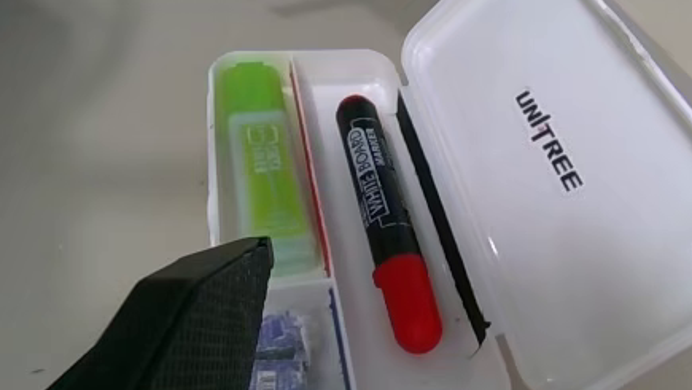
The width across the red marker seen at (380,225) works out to 0.016 m.
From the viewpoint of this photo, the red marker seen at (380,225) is 0.238 m away.
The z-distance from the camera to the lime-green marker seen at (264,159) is 0.243 m.
